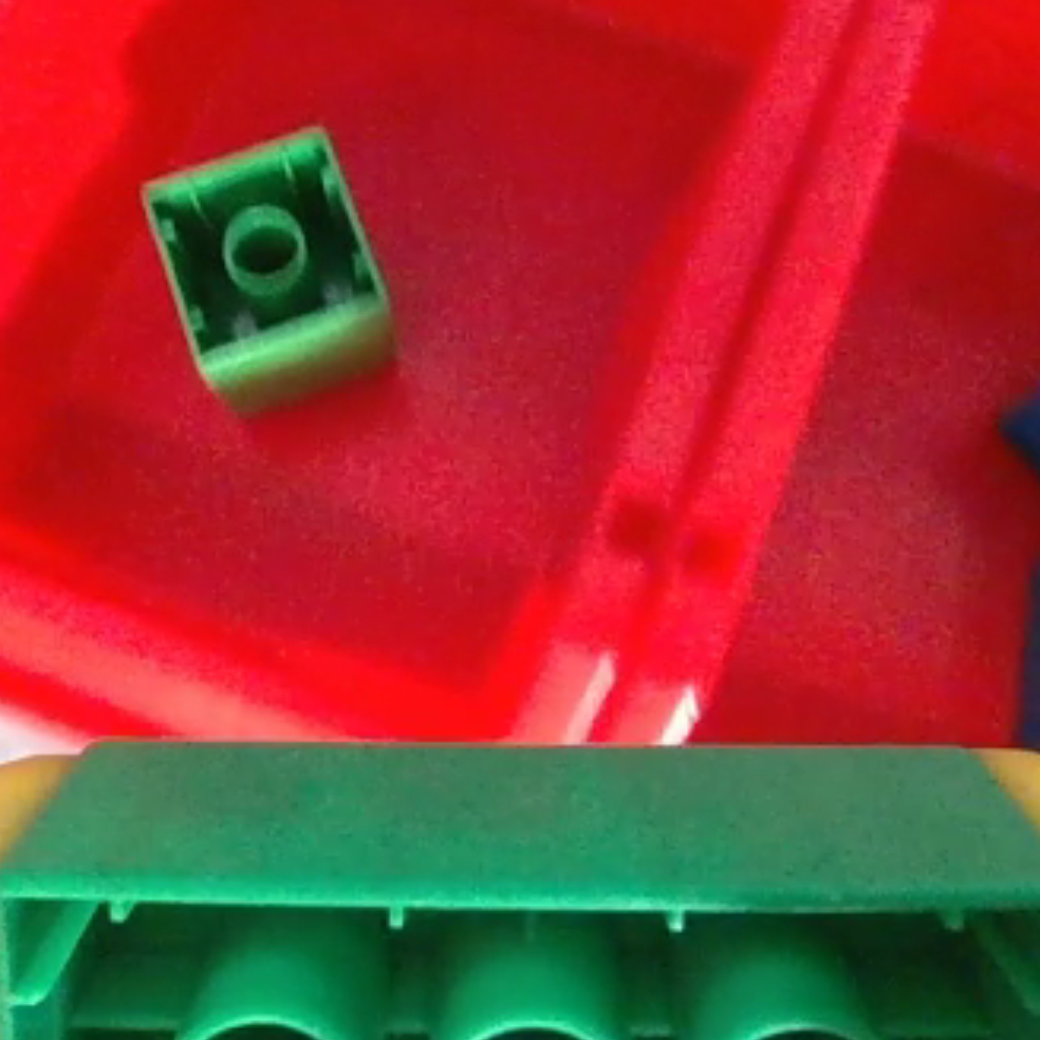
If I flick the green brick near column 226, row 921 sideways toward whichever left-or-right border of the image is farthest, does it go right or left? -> right
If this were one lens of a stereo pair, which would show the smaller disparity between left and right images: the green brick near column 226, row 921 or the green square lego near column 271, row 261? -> the green square lego
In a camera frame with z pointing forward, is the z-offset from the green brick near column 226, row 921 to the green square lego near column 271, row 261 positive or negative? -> positive
